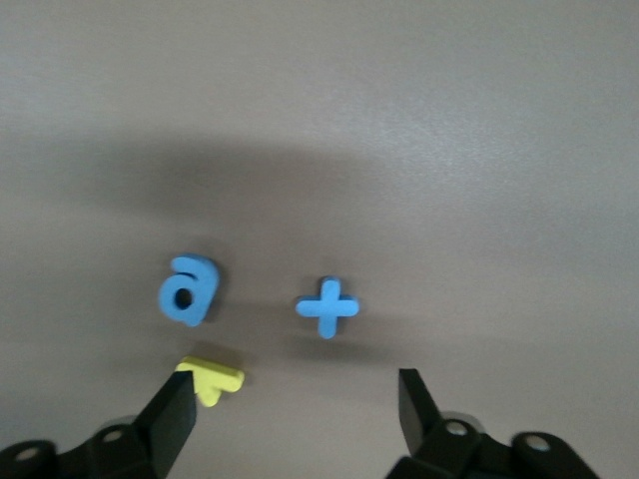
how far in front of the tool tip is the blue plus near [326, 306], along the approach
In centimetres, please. 2.7 centimetres
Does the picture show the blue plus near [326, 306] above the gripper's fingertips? Yes
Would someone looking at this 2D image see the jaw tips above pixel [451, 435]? Yes
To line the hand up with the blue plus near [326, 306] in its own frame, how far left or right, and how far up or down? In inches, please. Right 0.5 inches, up 1.0 inches
